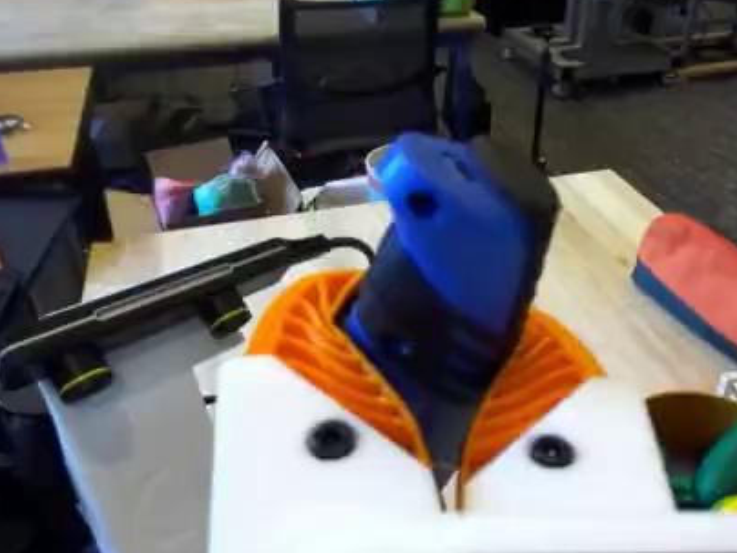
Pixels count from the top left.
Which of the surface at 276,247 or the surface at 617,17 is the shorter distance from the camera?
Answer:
The surface at 276,247
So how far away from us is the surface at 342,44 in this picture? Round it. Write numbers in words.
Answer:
Six feet
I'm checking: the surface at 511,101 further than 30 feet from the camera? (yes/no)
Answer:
No
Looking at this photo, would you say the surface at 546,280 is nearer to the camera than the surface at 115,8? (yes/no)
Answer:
Yes
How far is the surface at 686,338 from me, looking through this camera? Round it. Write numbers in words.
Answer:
Two feet
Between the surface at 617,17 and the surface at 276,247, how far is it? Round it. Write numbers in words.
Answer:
Thirteen feet
